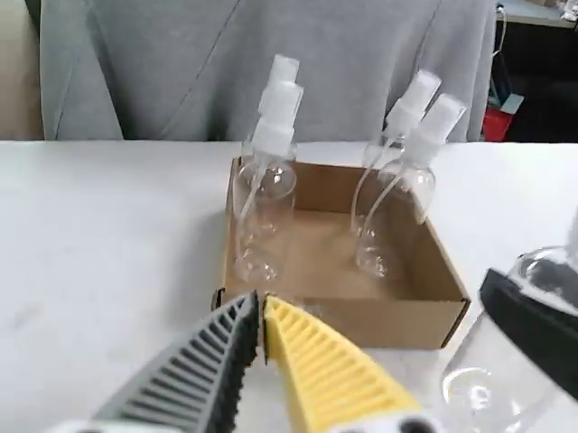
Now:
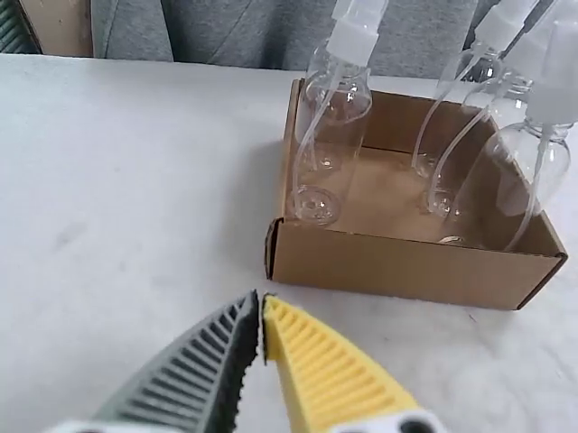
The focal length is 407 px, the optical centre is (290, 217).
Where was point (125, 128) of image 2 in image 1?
[78, 208]
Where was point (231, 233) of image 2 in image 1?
[182, 301]
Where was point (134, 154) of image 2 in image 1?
[86, 233]
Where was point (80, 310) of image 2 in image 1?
[38, 392]
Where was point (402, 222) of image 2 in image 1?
[339, 276]
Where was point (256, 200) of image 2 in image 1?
[205, 268]
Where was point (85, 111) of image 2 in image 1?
[37, 194]
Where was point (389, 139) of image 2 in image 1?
[324, 200]
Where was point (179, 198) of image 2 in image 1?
[131, 273]
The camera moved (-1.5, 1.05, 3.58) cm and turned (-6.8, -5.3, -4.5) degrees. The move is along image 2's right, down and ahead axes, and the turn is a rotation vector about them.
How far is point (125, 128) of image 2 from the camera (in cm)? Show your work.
Match in image 1: (78, 208)
Lens distortion: small
Without the rotation = (78, 208) rotated by (6.8, 5.3, 4.5) degrees = (125, 146)
Shift in y = 146 - 128 = 18 px
Pixels from centre = 146 - 217 = -71 px
Depth = (focal length · move down - pixels from centre · move ahead) / shift = (407 · 1.05 - (-71) · 3.58) / 18 = (427.35 - (-254.18)) / 18 = 681.53 / 18 = 37.9 cm
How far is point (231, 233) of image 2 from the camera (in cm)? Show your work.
Match in image 1: (182, 301)
Lens distortion: small
Without the rotation = (182, 301) rotated by (6.8, 5.3, 4.5) degrees = (219, 244)
Shift in x = 219 - 231 = -12 px
Pixels from centre = 219 - 290 = -71 px
Depth = (focal length · move right - pixels from centre · move ahead) / shift = (407 · (-1.5) - (-71) · 3.58) / (-12) = (-610.5 - (-254.18)) / (-12) = -356.32 / (-12) = 29.7 cm
